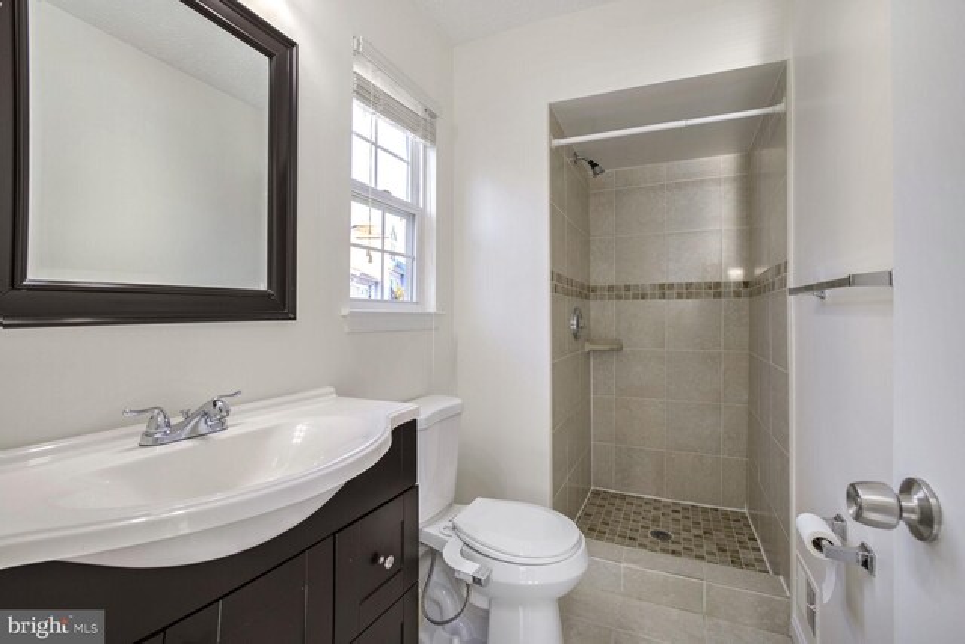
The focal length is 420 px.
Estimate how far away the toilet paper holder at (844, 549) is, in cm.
82.7
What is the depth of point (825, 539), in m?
0.864
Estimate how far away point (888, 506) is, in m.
0.466
